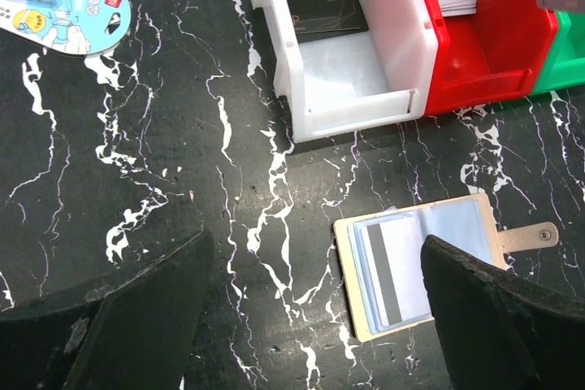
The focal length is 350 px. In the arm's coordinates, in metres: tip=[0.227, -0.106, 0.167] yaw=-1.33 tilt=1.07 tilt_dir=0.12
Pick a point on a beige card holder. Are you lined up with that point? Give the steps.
Beige card holder: at (530, 237)
Spot straight below the gripper: (277, 251)
Gap right in the image ≈ 0.233 m
Gap up in the image ≈ 0.013 m
Image right, in the arm's axes = (cos(yaw), sin(yaw)) = (cos(-1.33), sin(-1.33)) = (0.238, -0.971)
Image up, in the arm's axes = (-sin(yaw), cos(yaw)) = (0.971, 0.238)
Move = gap right × image right + gap up × image up = 0.233 × (0.238, -0.971) + 0.013 × (0.971, 0.238) = (0.068, -0.223) m
New position = tip + move = (0.227, -0.106) + (0.068, -0.223) = (0.295, -0.329) m
Distance to move = √(0.068² + (-0.223)²) = 0.233 m
Lined up (within 0.02 m)? 0.233 ≥ 0.02, so no
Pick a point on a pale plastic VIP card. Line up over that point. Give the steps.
Pale plastic VIP card: at (79, 28)
Spot straight below the gripper: (277, 251)
Gap right in the image ≈ -0.171 m
Gap up in the image ≈ 0.184 m
Image right, in the arm's axes = (cos(yaw), sin(yaw)) = (cos(-1.33), sin(-1.33)) = (0.238, -0.971)
Image up, in the arm's axes = (-sin(yaw), cos(yaw)) = (0.971, 0.238)
Move = gap right × image right + gap up × image up = -0.171 × (0.238, -0.971) + 0.184 × (0.971, 0.238) = (0.138, 0.210) m
New position = tip + move = (0.227, -0.106) + (0.138, 0.210) = (0.365, 0.104) m
Distance to move = √(0.138² + 0.210²) = 0.251 m
Lined up already (within 0.02 m)? 0.251 ≥ 0.02, so no
